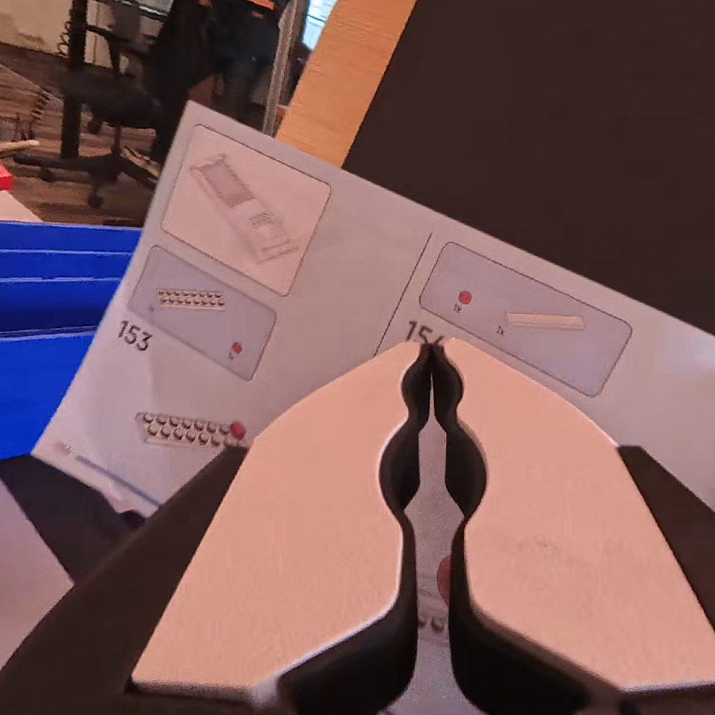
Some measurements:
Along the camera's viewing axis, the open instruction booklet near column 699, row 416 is 129 mm out.
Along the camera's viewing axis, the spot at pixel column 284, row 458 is 95 mm out.
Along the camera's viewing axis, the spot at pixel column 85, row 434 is 221 mm out.
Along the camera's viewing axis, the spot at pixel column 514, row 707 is 68 mm out.
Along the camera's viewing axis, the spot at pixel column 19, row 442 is 466 mm out.
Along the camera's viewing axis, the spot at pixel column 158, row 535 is 84 mm out.
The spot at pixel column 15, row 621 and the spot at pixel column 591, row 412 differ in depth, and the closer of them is the spot at pixel column 591, row 412.
